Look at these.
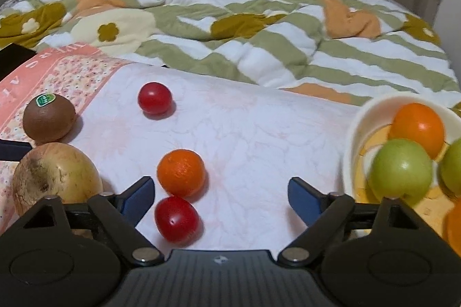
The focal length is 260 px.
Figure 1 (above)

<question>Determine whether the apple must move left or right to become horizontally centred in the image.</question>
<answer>Right.</answer>
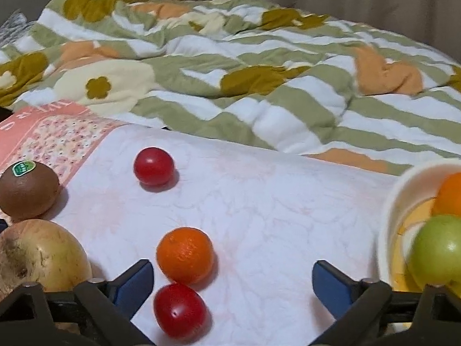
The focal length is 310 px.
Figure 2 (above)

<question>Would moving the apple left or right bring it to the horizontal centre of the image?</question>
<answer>Right.</answer>
